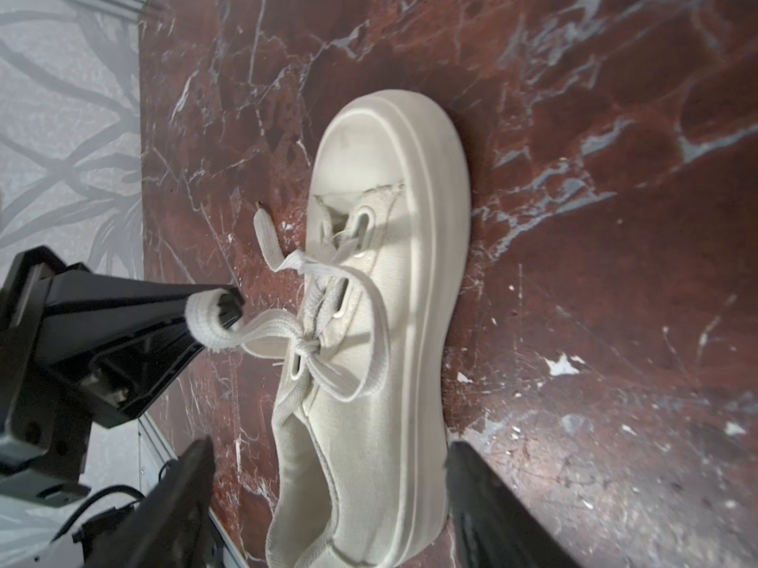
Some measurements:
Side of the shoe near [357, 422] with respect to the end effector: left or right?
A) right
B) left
A
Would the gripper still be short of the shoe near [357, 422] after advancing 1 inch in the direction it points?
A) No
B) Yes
B
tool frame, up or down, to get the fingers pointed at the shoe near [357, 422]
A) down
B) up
A
